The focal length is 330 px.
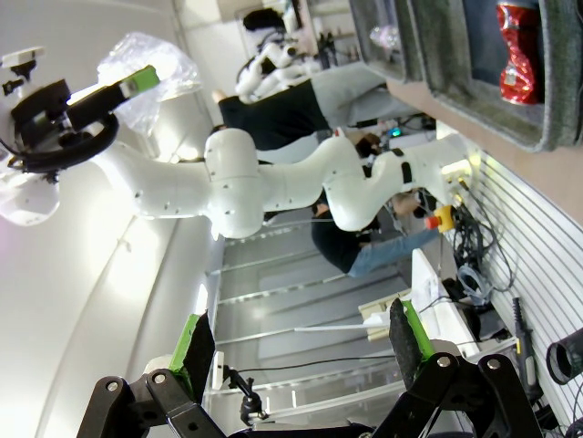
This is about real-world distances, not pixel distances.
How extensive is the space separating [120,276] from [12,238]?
103.8 centimetres

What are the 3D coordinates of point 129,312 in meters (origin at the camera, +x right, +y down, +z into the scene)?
(-1.229, 0.649, 2.320)

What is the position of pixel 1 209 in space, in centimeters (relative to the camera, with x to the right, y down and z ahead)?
(-39.4, -2.6, 33.2)

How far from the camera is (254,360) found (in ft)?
11.04

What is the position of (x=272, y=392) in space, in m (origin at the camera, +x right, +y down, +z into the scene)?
(-0.157, 1.609, 2.996)

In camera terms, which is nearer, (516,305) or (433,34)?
(433,34)

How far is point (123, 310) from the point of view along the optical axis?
7.380 ft

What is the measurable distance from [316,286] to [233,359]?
1.34 metres

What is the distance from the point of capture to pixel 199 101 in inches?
213.60

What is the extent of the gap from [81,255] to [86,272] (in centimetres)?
11.8

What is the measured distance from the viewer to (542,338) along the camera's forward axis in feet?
1.84

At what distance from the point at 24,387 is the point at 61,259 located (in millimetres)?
858

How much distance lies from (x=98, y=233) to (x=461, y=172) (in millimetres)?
2354

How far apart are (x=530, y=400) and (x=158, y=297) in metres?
2.84

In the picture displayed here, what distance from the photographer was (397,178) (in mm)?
814

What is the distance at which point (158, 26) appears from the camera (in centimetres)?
398.8

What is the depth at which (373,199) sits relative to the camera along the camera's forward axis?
796 mm

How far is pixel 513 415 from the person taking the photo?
0.07 m

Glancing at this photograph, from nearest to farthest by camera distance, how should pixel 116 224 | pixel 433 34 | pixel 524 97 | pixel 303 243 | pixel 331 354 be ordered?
pixel 524 97 < pixel 433 34 < pixel 116 224 < pixel 331 354 < pixel 303 243

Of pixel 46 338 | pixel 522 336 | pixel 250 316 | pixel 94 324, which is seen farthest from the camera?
pixel 250 316

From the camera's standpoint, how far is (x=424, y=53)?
449 mm

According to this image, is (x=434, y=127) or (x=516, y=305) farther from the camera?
(x=434, y=127)

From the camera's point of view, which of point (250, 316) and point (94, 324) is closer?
point (94, 324)
